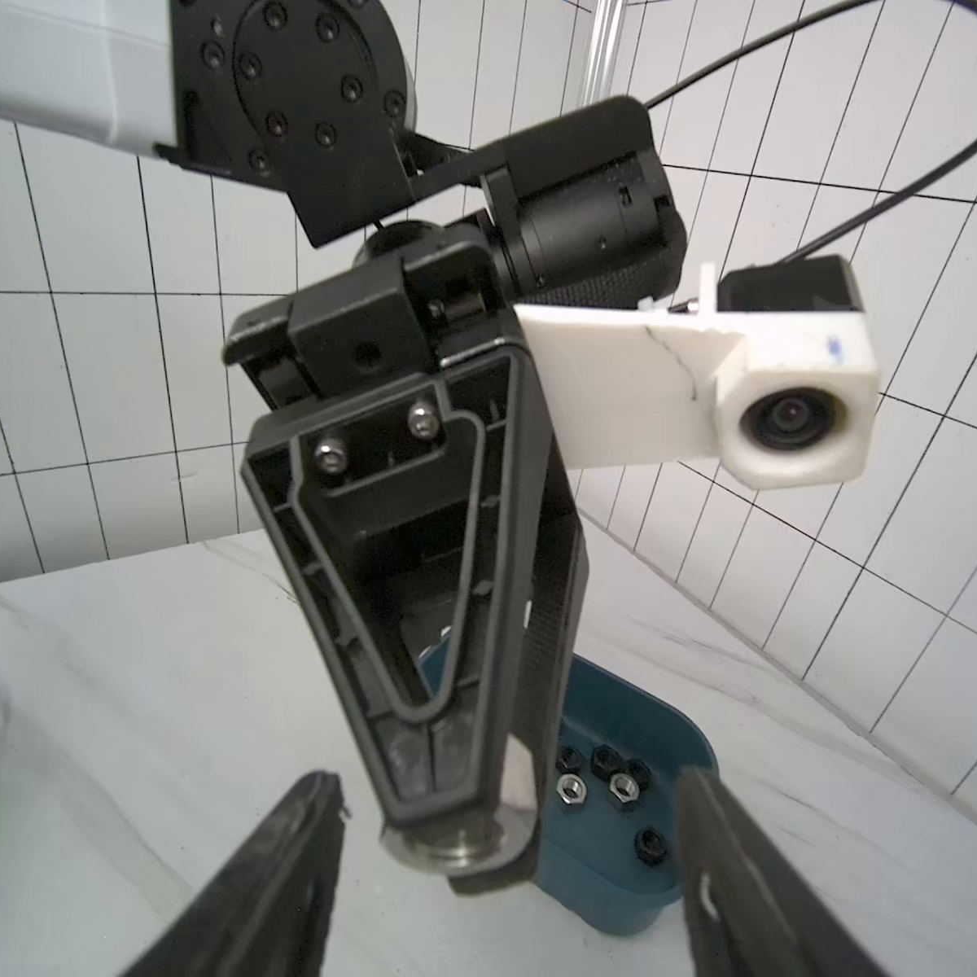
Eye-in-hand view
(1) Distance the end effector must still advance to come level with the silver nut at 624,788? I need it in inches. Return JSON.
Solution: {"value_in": 9.8}
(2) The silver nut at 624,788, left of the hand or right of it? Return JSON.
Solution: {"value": "right"}
